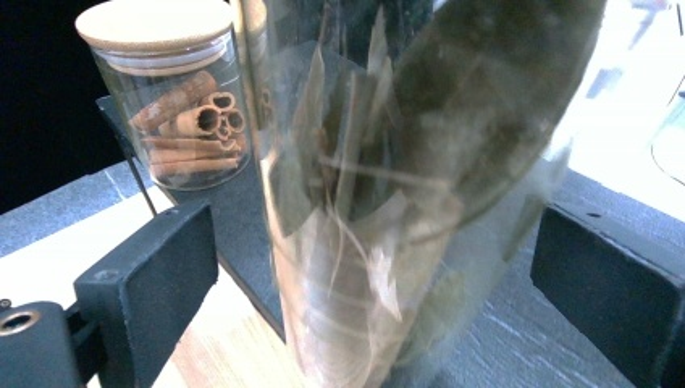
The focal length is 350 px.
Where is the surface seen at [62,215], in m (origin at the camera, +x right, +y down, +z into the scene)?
(-0.935, 0.075, 1.165)

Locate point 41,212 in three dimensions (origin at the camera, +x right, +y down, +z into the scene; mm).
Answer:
(-1009, 64, 1169)

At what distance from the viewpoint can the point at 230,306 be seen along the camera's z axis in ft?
1.240

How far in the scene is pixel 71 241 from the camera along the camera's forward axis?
0.433m

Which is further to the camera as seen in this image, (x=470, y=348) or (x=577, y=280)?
(x=470, y=348)

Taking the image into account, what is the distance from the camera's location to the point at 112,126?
25.2 cm

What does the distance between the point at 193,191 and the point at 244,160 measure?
3.4 centimetres

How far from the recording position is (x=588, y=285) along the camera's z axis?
75 millimetres

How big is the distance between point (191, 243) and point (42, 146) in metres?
1.267

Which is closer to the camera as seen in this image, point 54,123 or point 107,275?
point 107,275

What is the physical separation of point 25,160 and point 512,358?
1.327 metres

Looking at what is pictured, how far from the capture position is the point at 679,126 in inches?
51.40

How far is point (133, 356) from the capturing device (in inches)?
2.43

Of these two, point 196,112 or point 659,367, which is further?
point 196,112

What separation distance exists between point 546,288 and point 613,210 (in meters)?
0.149

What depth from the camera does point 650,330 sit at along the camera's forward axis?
0.205 feet

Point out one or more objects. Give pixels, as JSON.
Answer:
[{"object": "leaf jar", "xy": [404, 162]}]

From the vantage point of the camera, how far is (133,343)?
0.062 meters
